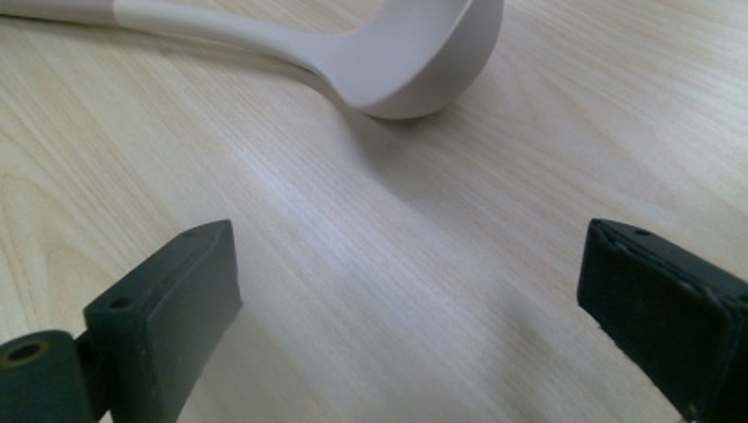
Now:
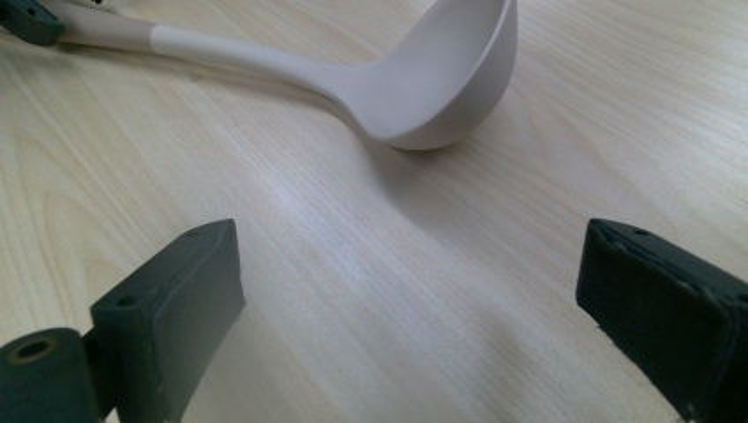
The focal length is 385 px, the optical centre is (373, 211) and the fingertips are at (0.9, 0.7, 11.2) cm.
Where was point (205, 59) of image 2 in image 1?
[175, 31]
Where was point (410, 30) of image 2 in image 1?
out of view
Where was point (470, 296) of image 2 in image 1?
[458, 272]
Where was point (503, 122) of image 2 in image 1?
[490, 90]
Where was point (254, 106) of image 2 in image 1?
[228, 80]
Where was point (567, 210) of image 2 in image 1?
[560, 180]
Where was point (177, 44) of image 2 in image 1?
[143, 16]
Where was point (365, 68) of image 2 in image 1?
[344, 37]
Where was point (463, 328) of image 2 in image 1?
[451, 305]
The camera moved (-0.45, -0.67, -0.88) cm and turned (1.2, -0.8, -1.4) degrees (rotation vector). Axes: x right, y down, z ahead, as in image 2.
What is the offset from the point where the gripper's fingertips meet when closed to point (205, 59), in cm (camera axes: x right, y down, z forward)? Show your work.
Same point in image 1: (175, 31)
Lens distortion: small
Without the rotation = (175, 31) rotated by (-1.2, 0.8, 1.4) degrees = (188, 37)
Disparity in y = 37 − 59 = -22 px
Pixels from centre = 37 − 211 = -174 px
Depth = (focal length × move down − pixels from centre × move ahead) ÷ disparity = (385 × (-0.67) − (-174) × (-0.88)) ÷ (-22) = (-257.95 − 153.12) ÷ (-22) = -411.07 ÷ (-22) = 18.7 cm
Right of the camera = (x − centre x) × depth ÷ focal length = (205 − 373) × 18.7 ÷ 385 = -8.2 cm
Down from the camera = (y − centre y) × depth ÷ focal length = (59 − 211) × 18.7 ÷ 385 = -7.4 cm
Offset = (right, down, depth) − fingertips = (-8.2, -7.4, 18.7) − (0.9, 0.7, 11.2) = (-9.1, -8.1, 7.5) cm
Would the fingertips close on that exact spot? no
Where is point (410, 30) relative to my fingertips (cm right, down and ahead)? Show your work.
Same point in image 1: out of view, so can't triangulate
Depth by eye ≈ 19.2 cm
Right of the camera = (x − centre x) × depth ÷ focal length = (410 − 373) × 19.2 ÷ 385 = 1.8 cm
Down from the camera = (y − centre y) × depth ÷ focal length = (30 − 211) × 19.2 ÷ 385 = -9.0 cm
Offset = (right, down, depth) − fingertips = (1.8, -9.0, 19.2) − (0.9, 0.7, 11.2) = (0.9, -9.7, 8.0) cm
Would the fingertips close on that exact spot? no
